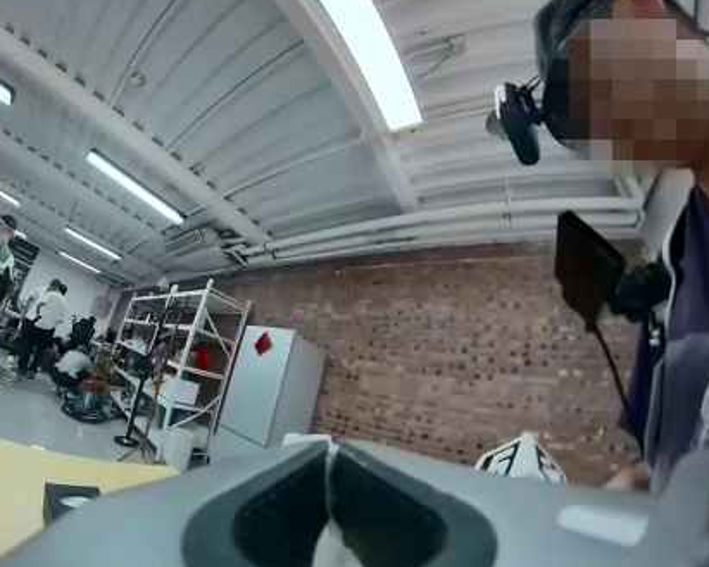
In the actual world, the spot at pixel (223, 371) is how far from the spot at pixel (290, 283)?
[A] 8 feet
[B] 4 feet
B
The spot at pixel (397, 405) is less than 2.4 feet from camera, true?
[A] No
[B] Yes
A
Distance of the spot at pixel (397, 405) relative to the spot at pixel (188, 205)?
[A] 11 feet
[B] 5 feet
A
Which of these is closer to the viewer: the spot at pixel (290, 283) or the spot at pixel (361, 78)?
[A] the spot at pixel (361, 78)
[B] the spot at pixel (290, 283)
A
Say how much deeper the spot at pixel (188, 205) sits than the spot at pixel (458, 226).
3 feet
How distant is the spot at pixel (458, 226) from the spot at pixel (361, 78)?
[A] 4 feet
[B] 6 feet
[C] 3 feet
A
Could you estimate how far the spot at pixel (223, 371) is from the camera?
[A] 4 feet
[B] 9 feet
B
